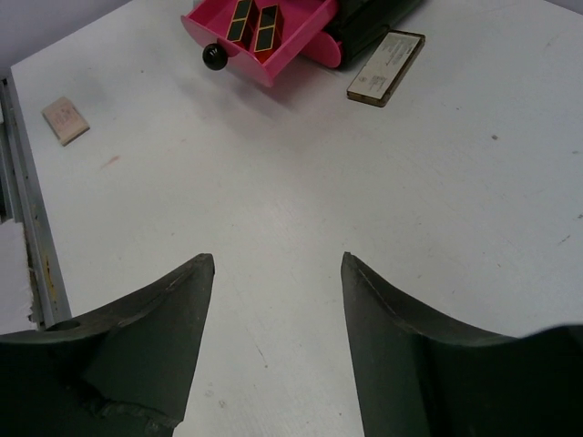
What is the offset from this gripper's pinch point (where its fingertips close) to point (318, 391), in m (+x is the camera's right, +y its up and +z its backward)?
(0.028, -0.121, -0.143)

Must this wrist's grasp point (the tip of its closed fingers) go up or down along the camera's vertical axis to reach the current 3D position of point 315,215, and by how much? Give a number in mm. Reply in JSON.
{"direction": "up", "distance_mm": 26}

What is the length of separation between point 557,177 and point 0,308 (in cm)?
60.7

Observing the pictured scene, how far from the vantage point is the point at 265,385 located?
30.4cm

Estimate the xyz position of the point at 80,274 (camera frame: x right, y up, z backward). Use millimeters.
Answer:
(-242, -58, -405)

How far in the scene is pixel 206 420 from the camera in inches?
11.79

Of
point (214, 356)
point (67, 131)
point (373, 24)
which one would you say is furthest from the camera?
point (67, 131)

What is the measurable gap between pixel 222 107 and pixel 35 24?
0.502m

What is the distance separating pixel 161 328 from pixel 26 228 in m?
0.493

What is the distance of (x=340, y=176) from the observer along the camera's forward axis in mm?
396

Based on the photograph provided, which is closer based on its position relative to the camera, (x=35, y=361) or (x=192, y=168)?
(x=35, y=361)

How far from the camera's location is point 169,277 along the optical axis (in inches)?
4.55

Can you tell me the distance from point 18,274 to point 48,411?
46.7cm

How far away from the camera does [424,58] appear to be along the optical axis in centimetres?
45.9

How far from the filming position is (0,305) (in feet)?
1.320

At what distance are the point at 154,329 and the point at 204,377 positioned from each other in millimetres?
260

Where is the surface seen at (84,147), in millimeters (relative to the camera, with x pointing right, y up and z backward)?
(-303, 111, -517)

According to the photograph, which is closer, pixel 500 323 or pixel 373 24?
pixel 500 323

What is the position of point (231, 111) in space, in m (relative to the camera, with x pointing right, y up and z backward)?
(-0.082, 0.154, -0.488)

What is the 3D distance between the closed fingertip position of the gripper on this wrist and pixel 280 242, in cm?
22.1

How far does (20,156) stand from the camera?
551mm

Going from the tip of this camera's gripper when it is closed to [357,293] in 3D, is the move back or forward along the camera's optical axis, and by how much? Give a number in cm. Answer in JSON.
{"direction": "back", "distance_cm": 3.5}

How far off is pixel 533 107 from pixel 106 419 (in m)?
0.467

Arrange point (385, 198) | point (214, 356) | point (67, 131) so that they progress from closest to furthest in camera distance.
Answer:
1. point (214, 356)
2. point (385, 198)
3. point (67, 131)

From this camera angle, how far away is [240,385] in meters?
0.308

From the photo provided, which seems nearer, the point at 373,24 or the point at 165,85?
the point at 373,24

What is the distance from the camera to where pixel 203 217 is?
40.8 cm
